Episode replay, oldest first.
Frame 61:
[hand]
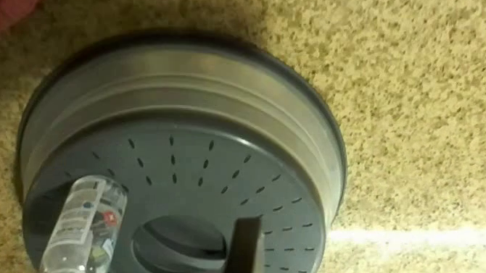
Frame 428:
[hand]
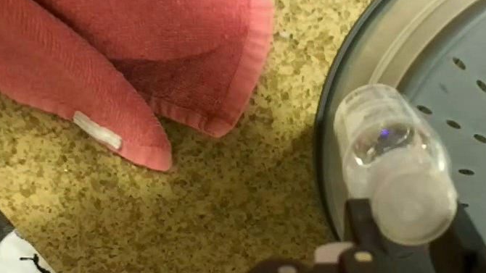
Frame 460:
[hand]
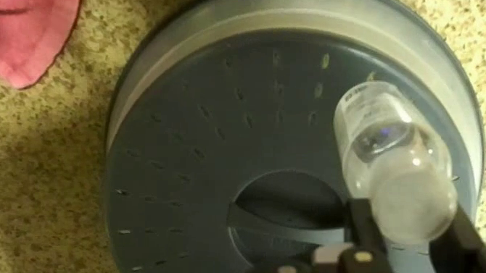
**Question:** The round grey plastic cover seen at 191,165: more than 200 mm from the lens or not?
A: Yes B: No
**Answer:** A

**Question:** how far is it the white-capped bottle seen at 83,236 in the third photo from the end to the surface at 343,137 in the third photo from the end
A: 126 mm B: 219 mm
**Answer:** B

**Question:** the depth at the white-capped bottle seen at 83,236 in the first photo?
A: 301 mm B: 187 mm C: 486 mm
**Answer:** A

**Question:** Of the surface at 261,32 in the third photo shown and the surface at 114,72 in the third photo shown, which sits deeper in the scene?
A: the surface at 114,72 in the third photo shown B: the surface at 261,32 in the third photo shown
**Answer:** A

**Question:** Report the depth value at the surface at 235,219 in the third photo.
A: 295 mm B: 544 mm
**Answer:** A

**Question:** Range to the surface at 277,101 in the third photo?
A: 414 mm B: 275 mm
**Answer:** B

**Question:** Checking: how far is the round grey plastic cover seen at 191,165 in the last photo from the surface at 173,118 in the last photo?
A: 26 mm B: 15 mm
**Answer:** A

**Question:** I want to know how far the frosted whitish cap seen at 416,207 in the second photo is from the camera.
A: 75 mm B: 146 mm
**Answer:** B

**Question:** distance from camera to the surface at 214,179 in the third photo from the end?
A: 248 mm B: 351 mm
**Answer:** B

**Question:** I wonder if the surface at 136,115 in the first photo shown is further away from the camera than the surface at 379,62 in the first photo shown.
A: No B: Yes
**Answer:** A

